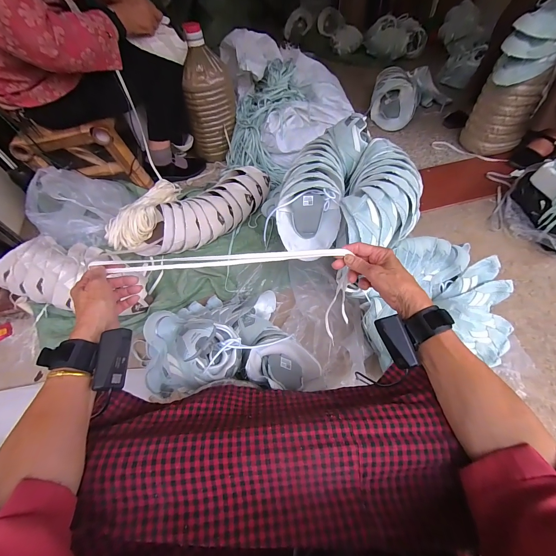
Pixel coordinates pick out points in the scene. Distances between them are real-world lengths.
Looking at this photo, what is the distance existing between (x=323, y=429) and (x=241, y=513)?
0.120m

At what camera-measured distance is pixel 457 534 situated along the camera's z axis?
0.918 feet

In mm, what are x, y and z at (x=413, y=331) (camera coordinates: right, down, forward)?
(184, 73, 359)

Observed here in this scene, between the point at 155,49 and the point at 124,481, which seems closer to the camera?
the point at 124,481

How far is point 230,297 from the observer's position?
2.626 feet

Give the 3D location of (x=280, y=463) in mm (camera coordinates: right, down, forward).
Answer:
(3, 206, 293)

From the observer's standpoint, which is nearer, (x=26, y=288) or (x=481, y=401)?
(x=481, y=401)

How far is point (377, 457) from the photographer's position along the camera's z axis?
0.299m

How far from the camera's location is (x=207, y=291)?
817 millimetres

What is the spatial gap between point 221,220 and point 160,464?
0.664 meters

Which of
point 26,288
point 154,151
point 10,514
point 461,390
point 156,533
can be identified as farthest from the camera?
point 154,151

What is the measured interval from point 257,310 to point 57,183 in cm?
71.1

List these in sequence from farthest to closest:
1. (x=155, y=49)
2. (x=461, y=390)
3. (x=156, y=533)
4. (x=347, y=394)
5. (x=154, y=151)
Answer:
(x=154, y=151) → (x=155, y=49) → (x=347, y=394) → (x=461, y=390) → (x=156, y=533)

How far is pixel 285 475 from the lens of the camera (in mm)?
292

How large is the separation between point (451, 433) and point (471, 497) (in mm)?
61

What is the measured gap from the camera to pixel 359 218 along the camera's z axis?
1.900 feet

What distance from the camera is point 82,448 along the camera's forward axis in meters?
0.287

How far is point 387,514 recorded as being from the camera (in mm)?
278

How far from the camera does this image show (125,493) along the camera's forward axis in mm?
277

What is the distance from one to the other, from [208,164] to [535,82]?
1.167 metres

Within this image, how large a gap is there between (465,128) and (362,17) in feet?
4.487

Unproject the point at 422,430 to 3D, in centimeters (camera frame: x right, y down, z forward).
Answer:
(17.4, 18.3, 31.8)
